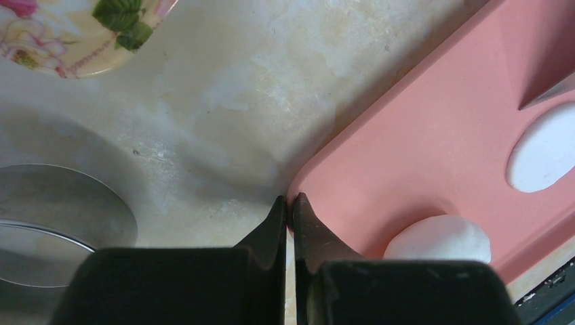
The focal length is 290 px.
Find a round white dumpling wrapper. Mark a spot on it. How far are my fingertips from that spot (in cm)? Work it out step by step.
Where the fingertips would meet: pixel (292, 200), depth ≈ 14.9 cm
Round white dumpling wrapper: pixel (444, 237), depth ≈ 16.2 cm
Forward = object depth - fingertip depth = 16.2 - 14.9 = 1.3 cm
Right of the fingertips ≈ 8.5 cm
Down from the fingertips ≈ 2.2 cm
Distance = sqrt(forward^2 + right^2 + down^2) = sqrt(1.3^2 + 8.5^2 + 2.2^2) = 8.9 cm
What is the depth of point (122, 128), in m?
0.114
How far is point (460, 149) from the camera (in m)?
0.169
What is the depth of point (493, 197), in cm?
20.0
